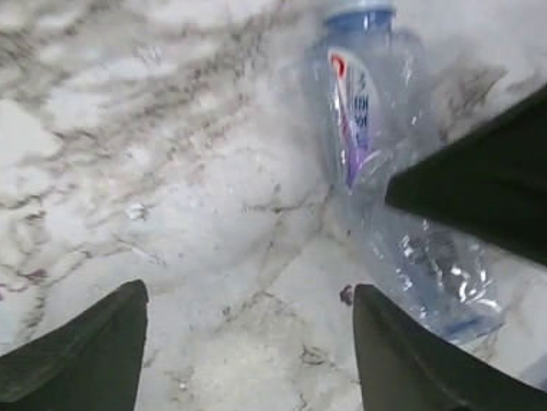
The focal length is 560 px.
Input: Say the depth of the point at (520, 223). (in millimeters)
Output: About 182 mm
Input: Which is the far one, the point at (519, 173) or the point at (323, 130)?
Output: The point at (323, 130)
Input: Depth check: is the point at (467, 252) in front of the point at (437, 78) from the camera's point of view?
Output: Yes
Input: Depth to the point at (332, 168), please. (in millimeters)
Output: About 272 mm
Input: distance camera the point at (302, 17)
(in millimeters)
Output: About 278 mm
